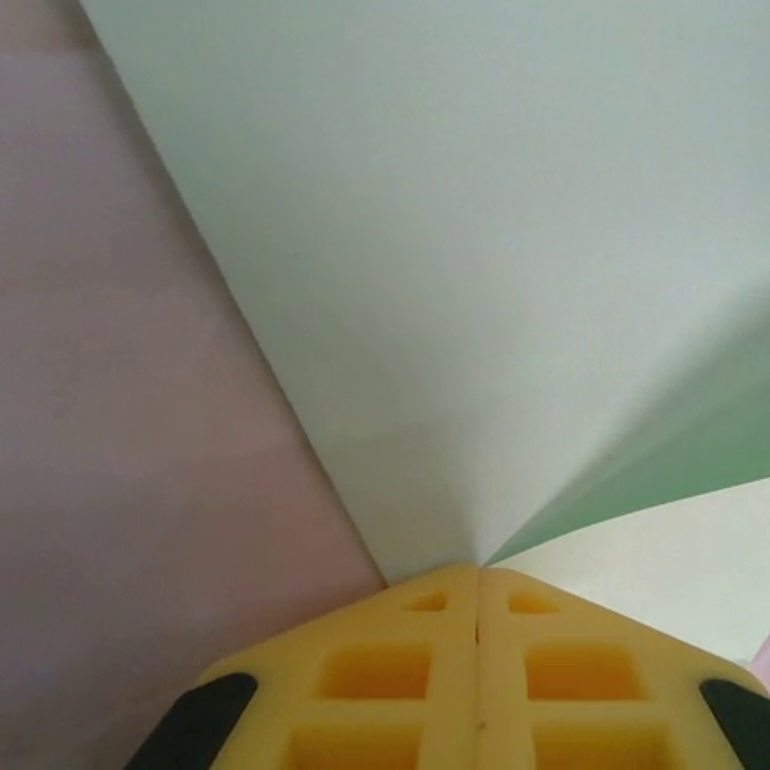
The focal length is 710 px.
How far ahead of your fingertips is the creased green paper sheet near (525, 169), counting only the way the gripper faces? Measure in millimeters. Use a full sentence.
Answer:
Looking down the gripper's axis, the fingertips are behind the creased green paper sheet near (525, 169) by 13 millimeters.
